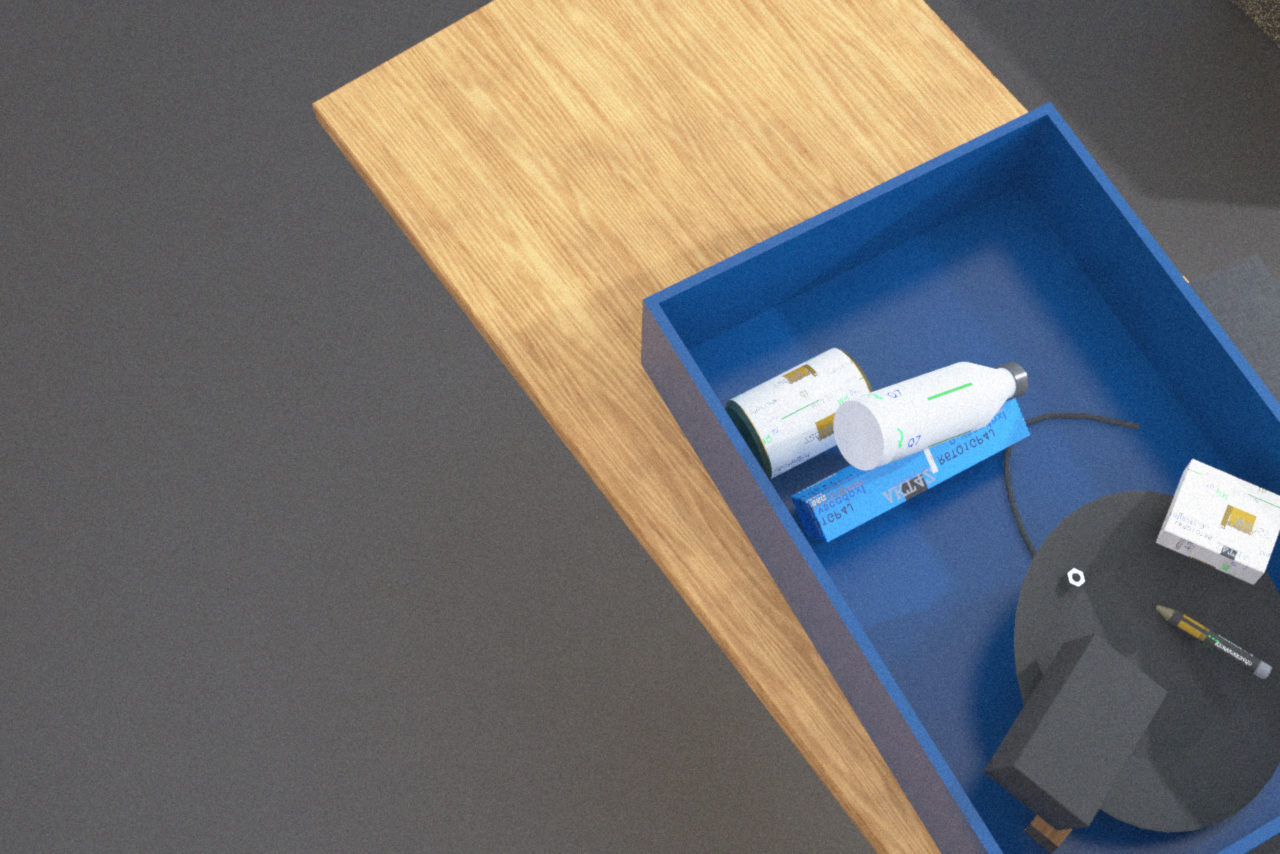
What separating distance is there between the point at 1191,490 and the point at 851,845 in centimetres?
94.2

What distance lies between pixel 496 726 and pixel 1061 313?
1.001 m

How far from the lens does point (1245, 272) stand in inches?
65.47

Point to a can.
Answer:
(797, 410)

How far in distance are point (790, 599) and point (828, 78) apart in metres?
0.524

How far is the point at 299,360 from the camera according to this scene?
2.529m

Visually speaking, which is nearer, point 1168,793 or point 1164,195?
point 1168,793

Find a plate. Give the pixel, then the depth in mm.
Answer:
(1209, 692), 1492 mm

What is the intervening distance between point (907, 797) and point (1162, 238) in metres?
1.391

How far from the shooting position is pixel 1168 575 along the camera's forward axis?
1502 mm

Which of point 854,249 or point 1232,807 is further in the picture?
point 854,249

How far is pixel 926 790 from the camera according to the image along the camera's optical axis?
1.404 metres

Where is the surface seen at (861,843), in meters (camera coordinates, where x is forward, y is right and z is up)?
(2.272, 0.271, -0.510)

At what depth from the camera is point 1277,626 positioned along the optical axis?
1.509 m

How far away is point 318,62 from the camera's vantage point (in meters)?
2.726

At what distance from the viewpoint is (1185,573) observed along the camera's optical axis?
1.506 meters

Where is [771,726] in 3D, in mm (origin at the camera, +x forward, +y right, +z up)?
(2330, 165, -376)

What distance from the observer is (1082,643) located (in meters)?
1.385
